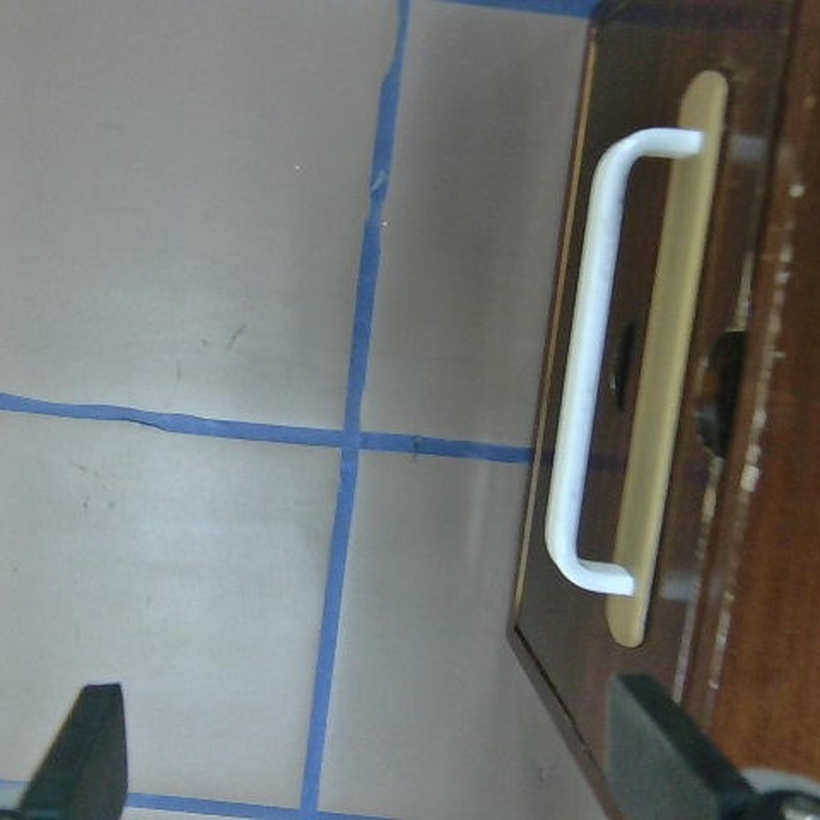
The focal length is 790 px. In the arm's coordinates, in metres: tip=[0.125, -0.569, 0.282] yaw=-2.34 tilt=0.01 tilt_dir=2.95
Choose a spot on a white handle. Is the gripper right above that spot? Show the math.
White handle: pixel (675, 144)
Spot straight below the gripper: (320, 450)
Offset right in the picture ≈ 0.117 m
Offset up in the picture ≈ 0.131 m
Picture right, in the arm's axes = (cos(yaw), sin(yaw)) = (cos(-2.34), sin(-2.34)) = (-0.696, -0.718)
Picture up, in the arm's axes = (-sin(yaw), cos(yaw)) = (0.718, -0.696)
Move = offset right × picture right + offset up × picture up = 0.117 × (-0.696, -0.718) + 0.131 × (0.718, -0.696) = (0.013, -0.175) m
Goal = tip + move = (0.125, -0.569) + (0.013, -0.175) = (0.138, -0.744) m
Length of the move = √(0.013² + (-0.175)²) = 0.175 m
Lined up (within 0.02 m)? 0.175 ≥ 0.02, so no
